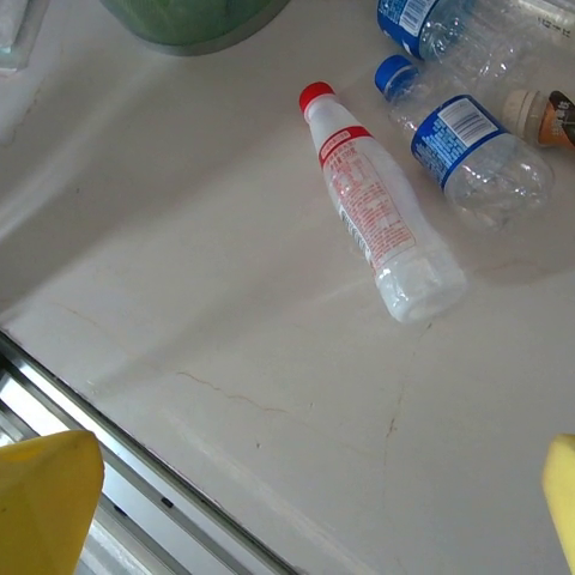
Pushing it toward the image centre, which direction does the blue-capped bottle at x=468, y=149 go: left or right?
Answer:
left
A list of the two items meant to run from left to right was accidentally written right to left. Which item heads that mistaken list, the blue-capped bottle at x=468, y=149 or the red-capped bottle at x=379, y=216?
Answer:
the blue-capped bottle
